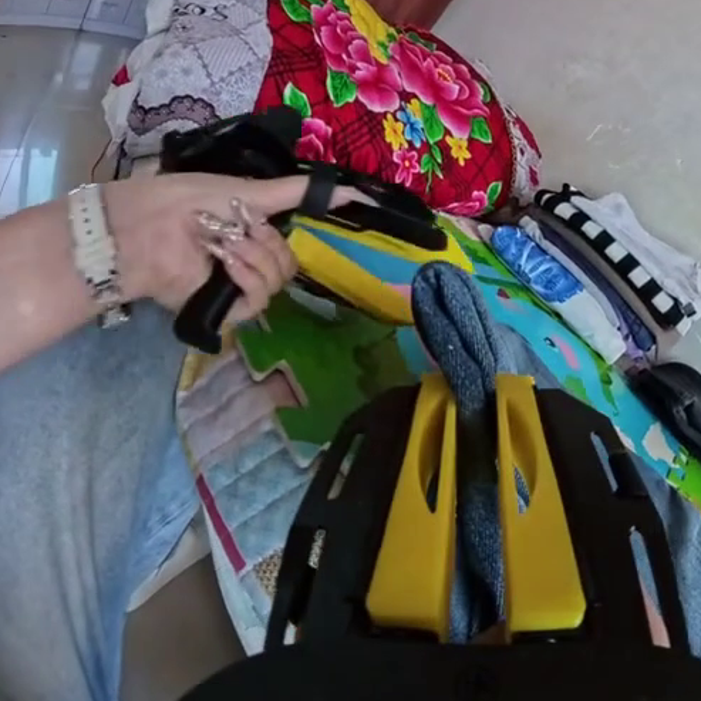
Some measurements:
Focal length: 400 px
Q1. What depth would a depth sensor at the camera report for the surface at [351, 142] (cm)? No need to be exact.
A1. 72

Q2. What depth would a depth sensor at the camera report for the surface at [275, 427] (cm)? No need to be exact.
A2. 32

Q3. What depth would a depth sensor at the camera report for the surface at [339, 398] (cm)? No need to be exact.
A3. 36

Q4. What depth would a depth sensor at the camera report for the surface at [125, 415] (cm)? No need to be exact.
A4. 33

